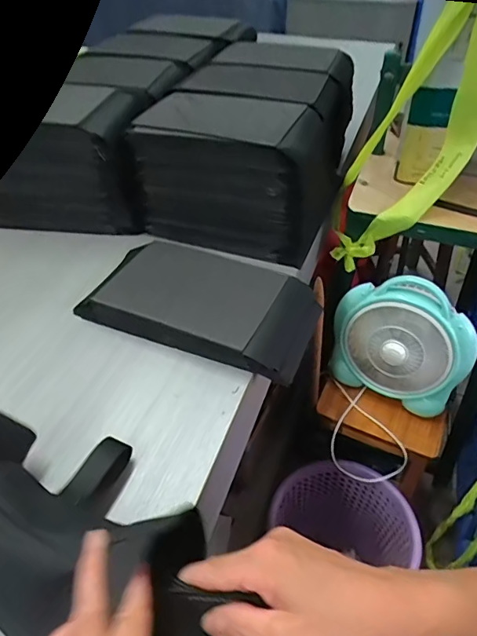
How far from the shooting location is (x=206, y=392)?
0.54m

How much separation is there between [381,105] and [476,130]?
190 mm

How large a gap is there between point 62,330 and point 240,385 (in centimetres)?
25.6

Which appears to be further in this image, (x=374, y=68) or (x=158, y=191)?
(x=374, y=68)

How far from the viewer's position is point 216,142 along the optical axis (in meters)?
0.62

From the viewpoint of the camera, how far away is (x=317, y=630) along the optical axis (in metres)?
0.28

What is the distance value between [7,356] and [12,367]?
2.7 centimetres

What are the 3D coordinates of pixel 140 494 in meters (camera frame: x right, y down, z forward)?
(-0.094, 0.169, 0.452)

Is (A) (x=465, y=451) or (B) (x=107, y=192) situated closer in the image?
(B) (x=107, y=192)

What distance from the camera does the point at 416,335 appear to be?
32.28 inches

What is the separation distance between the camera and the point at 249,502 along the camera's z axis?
3.151ft

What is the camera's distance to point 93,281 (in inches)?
27.00

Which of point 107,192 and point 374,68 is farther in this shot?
point 374,68

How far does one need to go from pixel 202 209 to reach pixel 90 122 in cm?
27.1

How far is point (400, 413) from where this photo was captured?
2.828ft

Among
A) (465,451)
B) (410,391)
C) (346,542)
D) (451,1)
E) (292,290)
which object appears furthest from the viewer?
(465,451)

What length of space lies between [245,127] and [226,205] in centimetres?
10.9

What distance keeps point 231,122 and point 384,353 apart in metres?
0.46

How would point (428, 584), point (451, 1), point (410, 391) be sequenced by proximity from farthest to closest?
point (410, 391), point (451, 1), point (428, 584)

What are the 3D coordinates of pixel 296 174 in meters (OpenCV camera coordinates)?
(0.077, -0.190, 0.624)

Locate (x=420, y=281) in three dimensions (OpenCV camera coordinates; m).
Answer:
(0.295, -0.059, 0.765)

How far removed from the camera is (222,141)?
0.61 m

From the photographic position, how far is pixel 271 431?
37.16 inches
